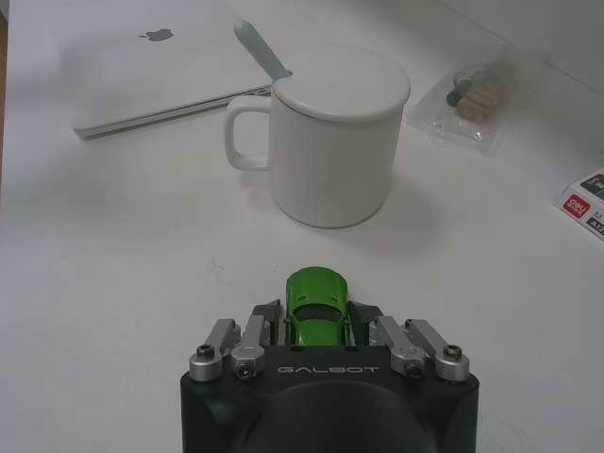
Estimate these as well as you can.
Is the closed silver laptop at (156,66) farther from the camera than pixel (360,367)?
Yes.
Depth reading at the white cup? I need it in centimeters. Digits only.
21.2
Is the gap between the camera and the tiny green toy car smaller than 40 cm?
Yes.
Pixel (542,286) is how far from the camera? I need it in centimeters. Digits only.
24.3
